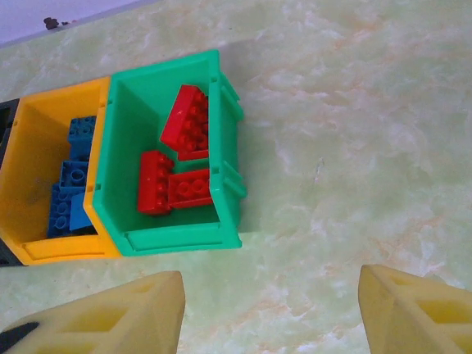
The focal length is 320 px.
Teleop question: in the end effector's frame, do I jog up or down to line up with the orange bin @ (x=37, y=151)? Down.
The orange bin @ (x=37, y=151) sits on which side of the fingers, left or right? Left.
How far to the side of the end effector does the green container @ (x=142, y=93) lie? Left 13.5 centimetres.
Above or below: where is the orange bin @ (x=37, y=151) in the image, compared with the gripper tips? Above.
